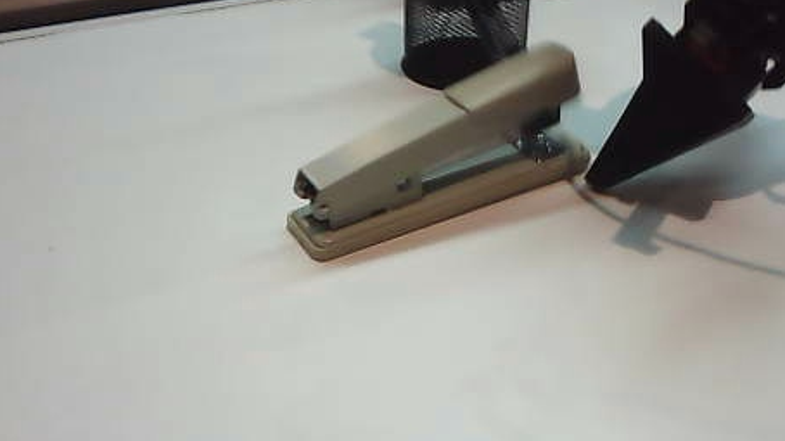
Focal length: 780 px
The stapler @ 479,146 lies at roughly 36.4 cm from the camera.
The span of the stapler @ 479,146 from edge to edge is 5.4 cm.
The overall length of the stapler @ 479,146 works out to 13.0 cm.
